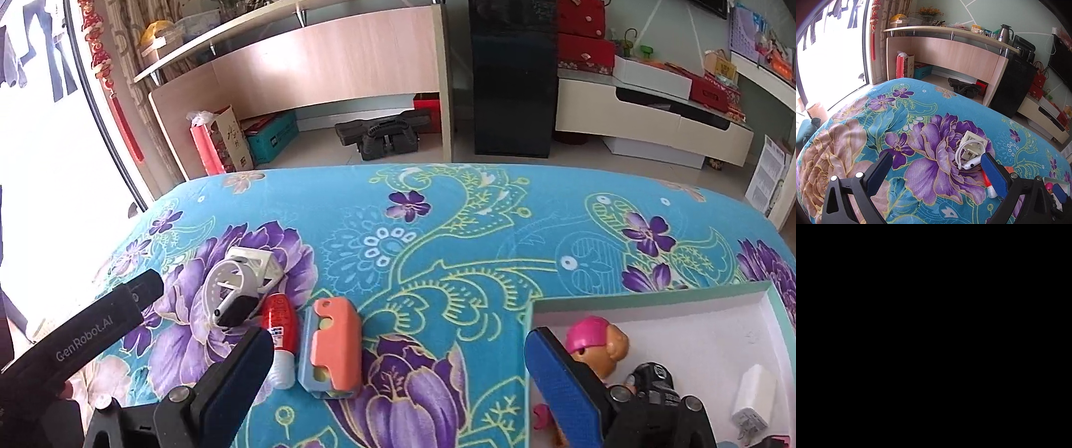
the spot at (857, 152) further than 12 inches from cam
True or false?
false
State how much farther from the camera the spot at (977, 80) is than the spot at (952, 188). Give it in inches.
42.3
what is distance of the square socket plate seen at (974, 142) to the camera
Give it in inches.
6.9
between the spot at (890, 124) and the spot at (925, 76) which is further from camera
spot at (925, 76)
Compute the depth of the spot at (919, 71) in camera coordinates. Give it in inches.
49.9
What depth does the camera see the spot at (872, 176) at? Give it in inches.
2.5
